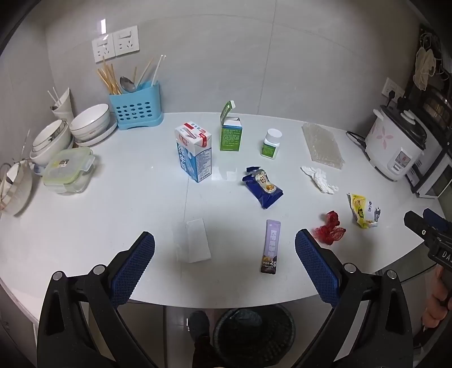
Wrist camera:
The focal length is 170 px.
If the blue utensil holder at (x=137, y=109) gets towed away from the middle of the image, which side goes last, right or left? Right
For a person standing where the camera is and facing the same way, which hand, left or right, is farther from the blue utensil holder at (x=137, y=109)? Right
